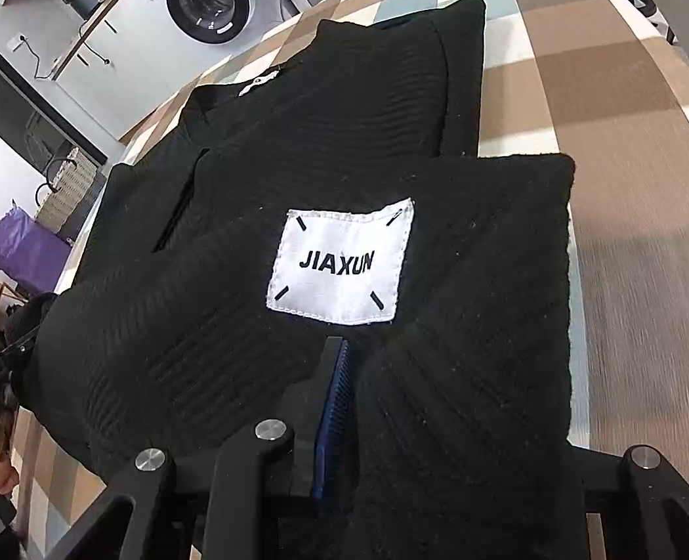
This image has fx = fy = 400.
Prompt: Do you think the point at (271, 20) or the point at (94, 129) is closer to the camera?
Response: The point at (271, 20).

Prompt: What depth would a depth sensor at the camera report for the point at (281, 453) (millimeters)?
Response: 77 millimeters.

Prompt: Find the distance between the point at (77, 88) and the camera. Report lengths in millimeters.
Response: 2333 millimeters.

